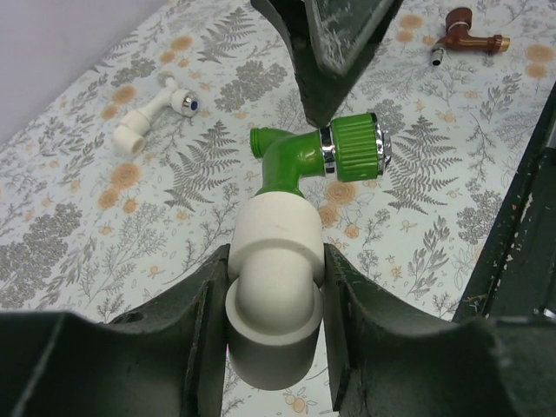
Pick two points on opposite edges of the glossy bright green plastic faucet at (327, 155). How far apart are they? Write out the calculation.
Actual size: about 6.9 cm
Opposite edges: (262, 164), (390, 147)
Apparent size = sqrt((390 - 262)^2 + (164 - 147)^2) = 129 px
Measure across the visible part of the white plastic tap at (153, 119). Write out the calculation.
Actual size: about 13.3 cm
Opposite edges: (119, 149), (188, 90)
Apparent size = sqrt((188 - 119)^2 + (149 - 90)^2) = 91 px
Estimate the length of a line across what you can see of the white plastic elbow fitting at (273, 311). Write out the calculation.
Actual size: about 7.1 cm
Opposite edges: (272, 389), (277, 192)
Apparent size = sqrt((277 - 272)^2 + (389 - 192)^2) = 197 px
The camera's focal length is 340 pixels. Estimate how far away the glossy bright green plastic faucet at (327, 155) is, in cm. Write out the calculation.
Depth = focal length * actual size / apparent size = 340 * 6.9 / 129 = 18.2 cm
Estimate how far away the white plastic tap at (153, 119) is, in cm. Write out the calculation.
Depth = focal length * actual size / apparent size = 340 * 13.3 / 91 = 49.7 cm
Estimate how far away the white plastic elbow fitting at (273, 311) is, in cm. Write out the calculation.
Depth = focal length * actual size / apparent size = 340 * 7.1 / 197 = 12.3 cm
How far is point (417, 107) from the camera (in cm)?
49.4
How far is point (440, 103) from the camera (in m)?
0.49
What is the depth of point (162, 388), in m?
0.06
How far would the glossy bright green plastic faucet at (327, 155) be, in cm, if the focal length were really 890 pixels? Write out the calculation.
Depth = focal length * actual size / apparent size = 890 * 6.9 / 129 = 47.6 cm
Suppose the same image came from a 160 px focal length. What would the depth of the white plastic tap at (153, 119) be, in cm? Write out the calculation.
Depth = focal length * actual size / apparent size = 160 * 13.3 / 91 = 23.4 cm
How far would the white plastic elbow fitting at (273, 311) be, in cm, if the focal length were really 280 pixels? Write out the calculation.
Depth = focal length * actual size / apparent size = 280 * 7.1 / 197 = 10.1 cm
